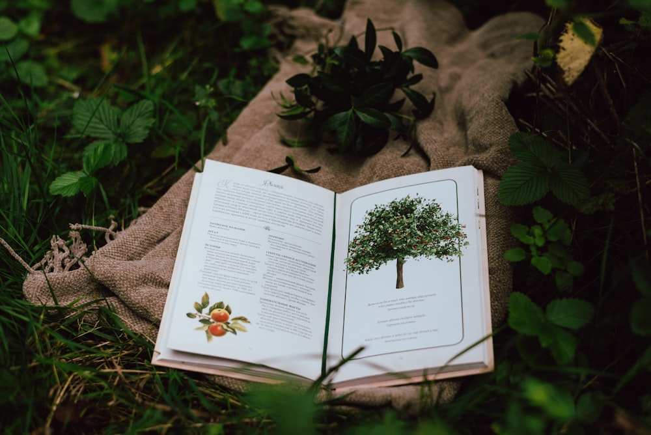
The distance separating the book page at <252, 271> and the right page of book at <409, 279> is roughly 153 mm.
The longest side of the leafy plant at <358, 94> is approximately 181 mm.
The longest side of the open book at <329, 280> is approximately 304 mm.
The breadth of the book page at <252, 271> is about 150 mm.
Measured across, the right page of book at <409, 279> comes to 148 mm.
